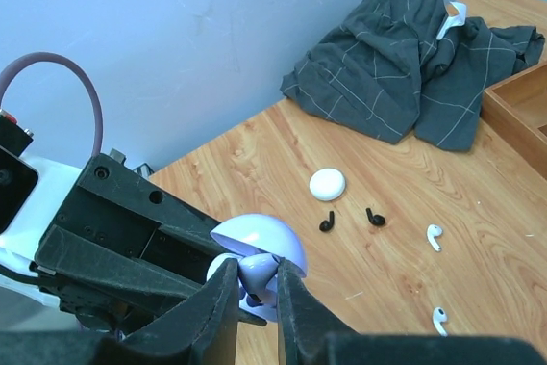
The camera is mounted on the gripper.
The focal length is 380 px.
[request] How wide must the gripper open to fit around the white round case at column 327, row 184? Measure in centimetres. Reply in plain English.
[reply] The span of the white round case at column 327, row 184 from edge to edge is 5.0 centimetres.
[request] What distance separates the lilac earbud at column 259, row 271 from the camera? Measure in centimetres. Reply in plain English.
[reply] The camera sees the lilac earbud at column 259, row 271 at a depth of 13.8 centimetres.
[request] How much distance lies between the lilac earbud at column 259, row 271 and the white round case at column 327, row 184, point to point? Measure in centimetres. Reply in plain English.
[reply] In the real scene, the lilac earbud at column 259, row 271 and the white round case at column 327, row 184 are separated by 38.7 centimetres, point to point.
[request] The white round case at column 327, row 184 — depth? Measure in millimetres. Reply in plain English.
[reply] Looking through the camera, the white round case at column 327, row 184 is about 512 millimetres away.
